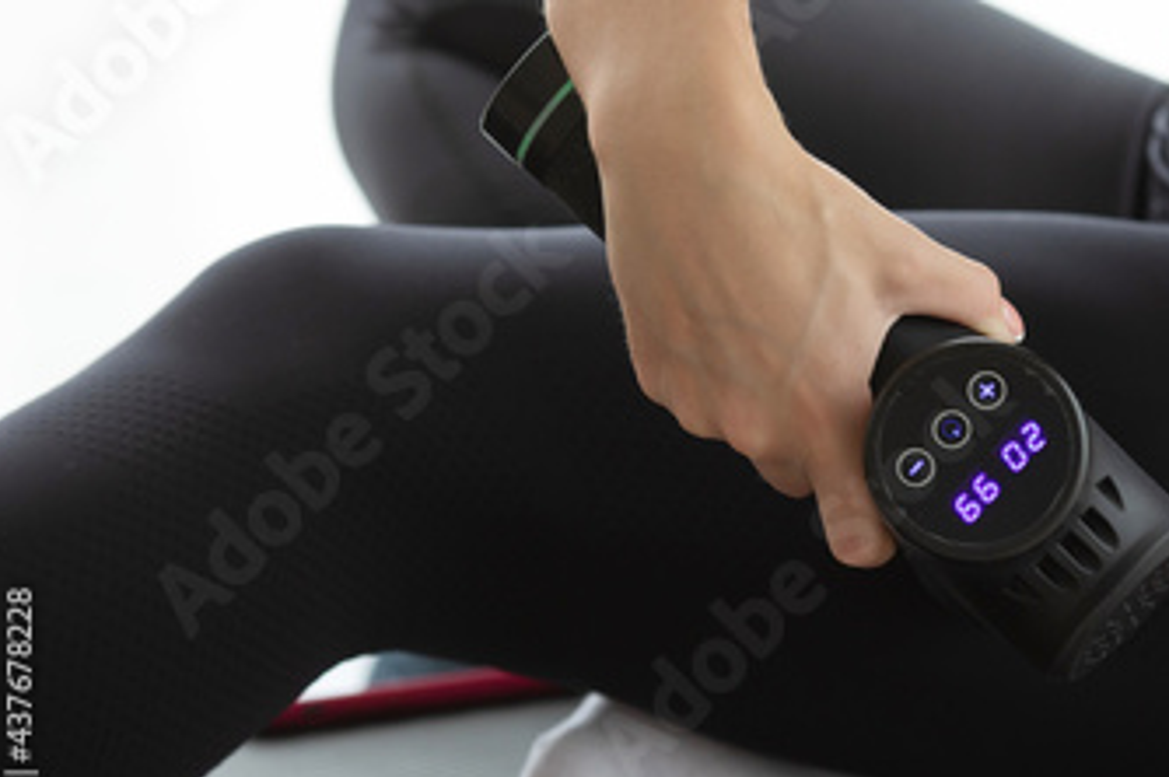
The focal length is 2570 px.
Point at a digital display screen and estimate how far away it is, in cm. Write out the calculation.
Position in the image: (978, 449)
Opposite edges: (883, 498), (1076, 404)
Size in the image = √((1076 − 883)² + (498 − 404)²) = 215 px
True size ≈ 5.2 cm
Distance = focal length × true size ÷ size in the image = 2570 × 5.2 ÷ 215 = 62.2 cm
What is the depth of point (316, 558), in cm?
64.3
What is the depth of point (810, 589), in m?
0.694
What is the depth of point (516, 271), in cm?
68.8
